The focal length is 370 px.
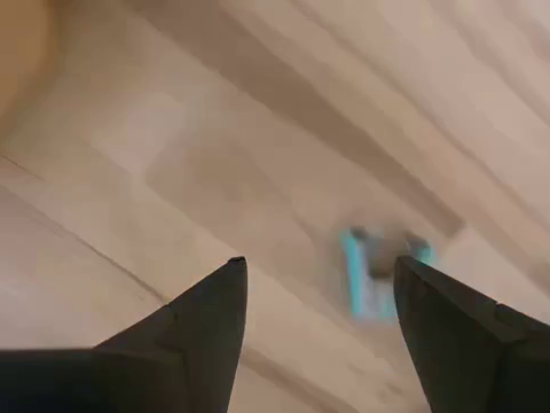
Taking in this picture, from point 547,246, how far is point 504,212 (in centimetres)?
3.3

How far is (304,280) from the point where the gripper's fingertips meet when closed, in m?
0.097

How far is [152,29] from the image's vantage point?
17.3cm

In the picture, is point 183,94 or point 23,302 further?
point 23,302

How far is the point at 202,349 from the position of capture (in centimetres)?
6.5

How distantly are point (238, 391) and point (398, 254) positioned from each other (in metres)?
0.124

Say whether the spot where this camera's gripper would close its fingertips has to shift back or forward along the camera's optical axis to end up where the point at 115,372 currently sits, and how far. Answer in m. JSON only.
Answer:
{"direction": "back", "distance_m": 0.070}

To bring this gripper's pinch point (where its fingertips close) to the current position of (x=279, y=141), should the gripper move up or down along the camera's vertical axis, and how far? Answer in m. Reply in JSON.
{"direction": "up", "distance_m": 0.051}

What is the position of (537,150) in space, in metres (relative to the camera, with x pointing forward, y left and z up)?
(0.183, -0.134, 0.028)

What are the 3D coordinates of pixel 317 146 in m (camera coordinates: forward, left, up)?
(0.185, -0.022, 0.030)

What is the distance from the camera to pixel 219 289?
80mm

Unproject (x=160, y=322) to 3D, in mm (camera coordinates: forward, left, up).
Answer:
(66, 20, -20)

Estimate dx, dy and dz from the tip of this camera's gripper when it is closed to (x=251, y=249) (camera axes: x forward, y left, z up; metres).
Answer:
(0.090, 0.027, -0.004)

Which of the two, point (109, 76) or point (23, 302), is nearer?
point (109, 76)

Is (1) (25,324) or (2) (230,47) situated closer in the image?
(2) (230,47)

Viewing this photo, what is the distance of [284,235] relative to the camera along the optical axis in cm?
19.7

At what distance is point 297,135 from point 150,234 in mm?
92

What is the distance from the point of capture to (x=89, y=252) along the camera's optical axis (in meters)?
0.200

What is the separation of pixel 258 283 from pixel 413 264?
0.392 feet

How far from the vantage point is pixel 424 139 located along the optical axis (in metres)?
0.183

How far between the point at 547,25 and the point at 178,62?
17.4 cm

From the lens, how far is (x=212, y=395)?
0.073 metres

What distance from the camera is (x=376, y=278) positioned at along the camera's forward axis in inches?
7.83

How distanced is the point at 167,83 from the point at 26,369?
0.535ft

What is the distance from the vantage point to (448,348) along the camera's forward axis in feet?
0.248
